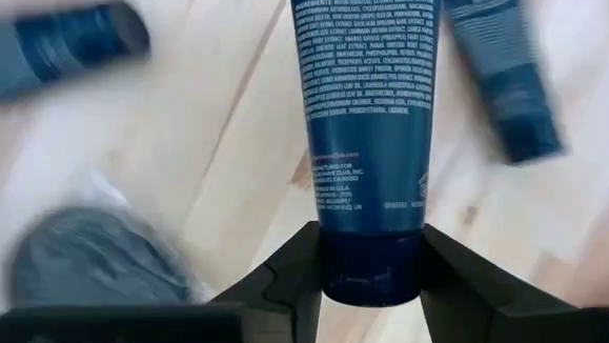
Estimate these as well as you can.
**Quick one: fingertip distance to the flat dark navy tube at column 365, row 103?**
4.7 cm.

